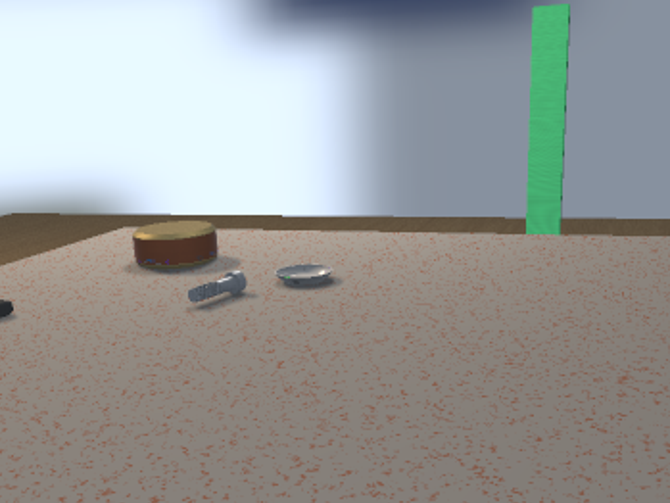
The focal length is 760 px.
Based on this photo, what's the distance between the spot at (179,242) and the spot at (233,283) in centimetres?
12.9 centimetres.
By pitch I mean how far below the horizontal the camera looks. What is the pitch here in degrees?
12 deg.
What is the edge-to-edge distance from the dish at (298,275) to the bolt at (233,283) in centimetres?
3.2 centimetres.
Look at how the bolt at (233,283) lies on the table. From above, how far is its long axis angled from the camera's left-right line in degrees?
55 deg.
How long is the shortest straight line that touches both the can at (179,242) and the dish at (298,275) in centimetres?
10.6 centimetres.
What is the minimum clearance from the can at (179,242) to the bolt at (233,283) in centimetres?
10.9 centimetres.
